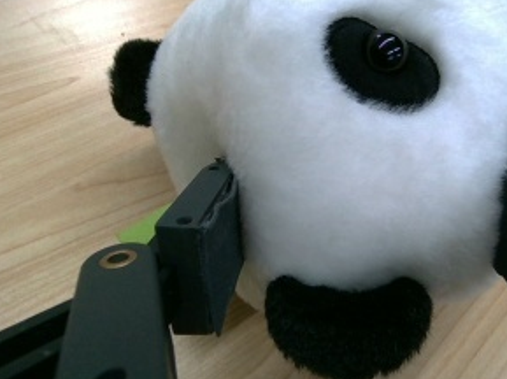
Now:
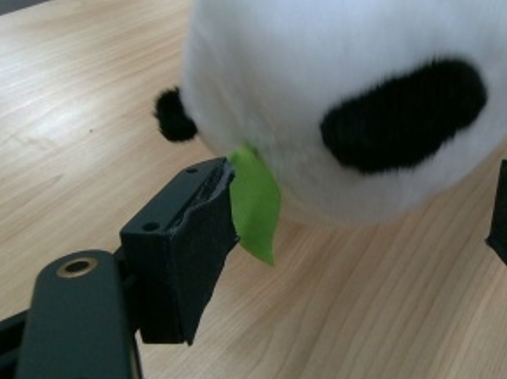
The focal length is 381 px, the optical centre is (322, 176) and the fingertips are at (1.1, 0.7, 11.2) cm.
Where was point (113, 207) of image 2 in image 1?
[127, 130]
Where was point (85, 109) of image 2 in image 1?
[122, 8]
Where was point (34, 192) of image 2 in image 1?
[40, 89]
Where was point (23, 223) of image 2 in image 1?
[20, 123]
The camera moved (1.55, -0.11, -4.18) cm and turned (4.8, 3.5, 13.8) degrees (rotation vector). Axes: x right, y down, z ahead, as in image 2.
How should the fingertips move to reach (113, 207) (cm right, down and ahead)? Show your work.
In image 1: (127, 130)
Lens distortion: small
Corrected for the turn = (127, 130) rotated by (-4.8, -3.5, -13.8) degrees = (95, 213)
Disparity in x = 95 − 113 = -18 px
Pixels from centre = 95 − 322 = -227 px
Depth = (focal length × move right − pixels from centre × move ahead) / disparity = (381 × 1.55 − (-227) × (-4.18)) / (-18) = (590.55 − 948.86) / (-18) = -358.31 / (-18) = 19.9 cm
Right of the camera = (x − centre x) × depth / focal length = (113 − 322) × 19.9 / 381 = -10.9 cm
Down from the camera = (y − centre y) × depth / focal length = (207 − 176) × 19.9 / 381 = 1.6 cm
From the fingertips = (right, down, depth) − fingertips = (-10.9, 1.6, 19.9) − (1.1, 0.7, 11.2) = (-12.0, 0.9, 8.7) cm
Is that point where the fingertips would close? no
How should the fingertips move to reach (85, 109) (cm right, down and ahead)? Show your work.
In image 1: (122, 8)
Lens distortion: small
Corrected for the turn = (122, 8) rotated by (-4.8, -3.5, -13.8) degrees = (66, 94)
Disparity in x = 66 − 85 = -19 px
Pixels from centre = 66 − 322 = -256 px
Depth = (focal length × move right − pixels from centre × move ahead) / disparity = (381 × 1.55 − (-256) × (-4.18)) / (-19) = (590.55 − 1070.08) / (-19) = -479.53 / (-19) = 25.2 cm
Right of the camera ≈ -15.9 cm
Down from the camera ≈ -4.5 cm
From the fingertips = (right, down, depth) − fingertips = (-15.9, -4.5, 25.2) − (1.1, 0.7, 11.2) = (-17.0, -5.2, 14.0) cm
Is that point where the fingertips would close? no
